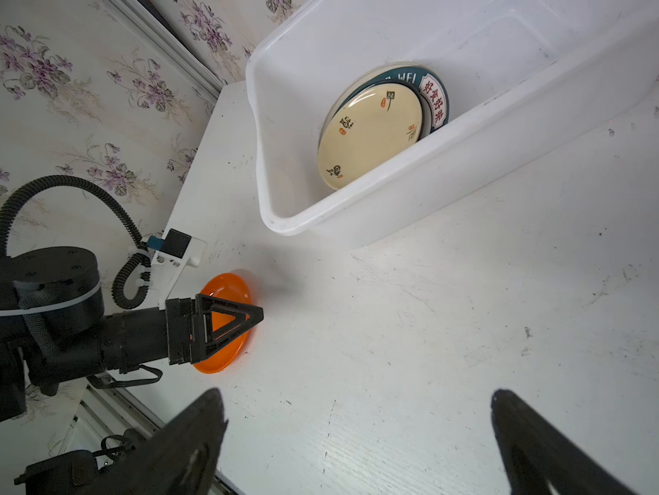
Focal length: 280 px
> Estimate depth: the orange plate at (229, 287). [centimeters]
The depth is 48.8 cm.
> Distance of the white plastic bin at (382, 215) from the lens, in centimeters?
30.3 cm from the camera.
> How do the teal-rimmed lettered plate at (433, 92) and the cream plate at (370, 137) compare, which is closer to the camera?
The teal-rimmed lettered plate is the nearer one.
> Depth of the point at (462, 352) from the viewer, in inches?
Roughly 11.2 in from the viewpoint.
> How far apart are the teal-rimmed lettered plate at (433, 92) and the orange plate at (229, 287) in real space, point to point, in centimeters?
approx 41.4 cm
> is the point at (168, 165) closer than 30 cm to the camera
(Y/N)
N
